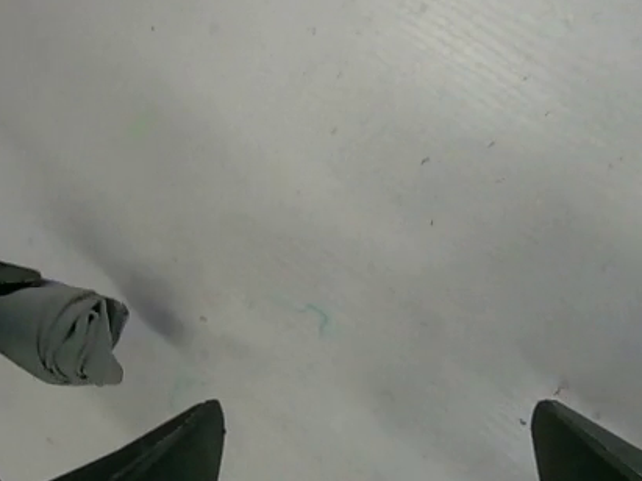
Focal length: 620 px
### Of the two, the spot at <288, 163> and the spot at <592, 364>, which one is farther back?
the spot at <288, 163>

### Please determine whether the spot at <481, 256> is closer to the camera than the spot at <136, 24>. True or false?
true

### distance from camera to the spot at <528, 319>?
0.218 m

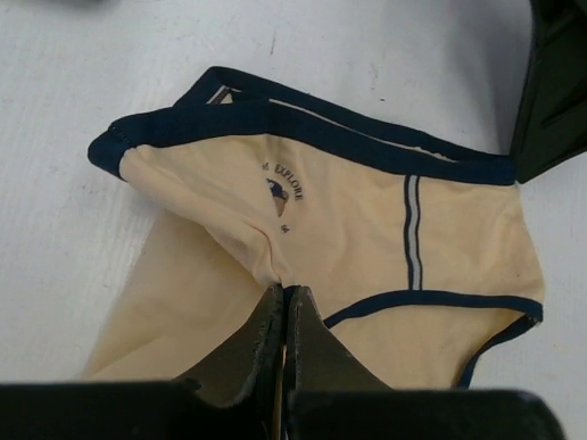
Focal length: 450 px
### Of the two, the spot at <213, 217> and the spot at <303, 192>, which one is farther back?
the spot at <303, 192>

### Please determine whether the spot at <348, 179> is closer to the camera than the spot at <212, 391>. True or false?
false

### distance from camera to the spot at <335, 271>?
0.219 m

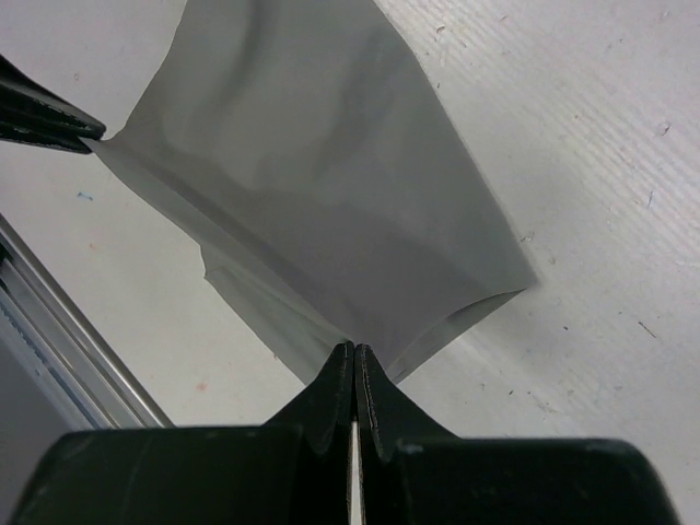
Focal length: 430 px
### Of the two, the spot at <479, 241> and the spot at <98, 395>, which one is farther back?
the spot at <98, 395>

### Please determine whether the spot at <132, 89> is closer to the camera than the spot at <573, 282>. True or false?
false

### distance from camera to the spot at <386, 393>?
0.094 m

